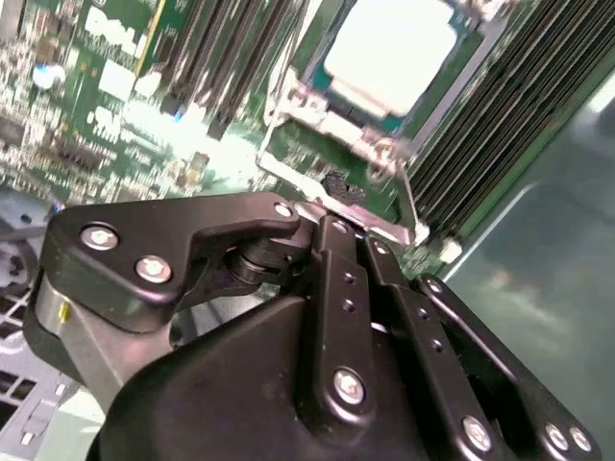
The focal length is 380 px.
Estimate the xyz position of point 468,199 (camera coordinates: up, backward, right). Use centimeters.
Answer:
(1.5, -19.0, 8.1)

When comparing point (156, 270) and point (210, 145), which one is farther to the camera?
point (210, 145)

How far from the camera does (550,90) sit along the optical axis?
168 mm

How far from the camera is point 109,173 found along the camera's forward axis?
0.603ft

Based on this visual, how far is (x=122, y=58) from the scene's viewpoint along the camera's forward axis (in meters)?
0.16

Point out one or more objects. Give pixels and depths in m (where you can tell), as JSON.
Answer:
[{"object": "cpu cover", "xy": [336, 109], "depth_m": 0.167}, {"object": "thin silver bar", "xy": [403, 230]}]

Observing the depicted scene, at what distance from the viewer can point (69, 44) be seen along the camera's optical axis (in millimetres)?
158

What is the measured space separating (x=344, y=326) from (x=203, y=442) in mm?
34

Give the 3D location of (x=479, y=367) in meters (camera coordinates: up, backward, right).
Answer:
(-0.037, -0.100, 0.046)

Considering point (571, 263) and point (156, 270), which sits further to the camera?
point (571, 263)

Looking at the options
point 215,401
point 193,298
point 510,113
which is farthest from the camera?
point 510,113

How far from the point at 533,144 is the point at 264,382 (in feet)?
0.58

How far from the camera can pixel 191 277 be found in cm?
9.6

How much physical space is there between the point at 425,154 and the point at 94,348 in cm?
15.9

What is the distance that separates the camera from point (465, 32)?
155mm

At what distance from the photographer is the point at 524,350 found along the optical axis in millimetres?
146

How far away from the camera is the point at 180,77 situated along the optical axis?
0.519ft
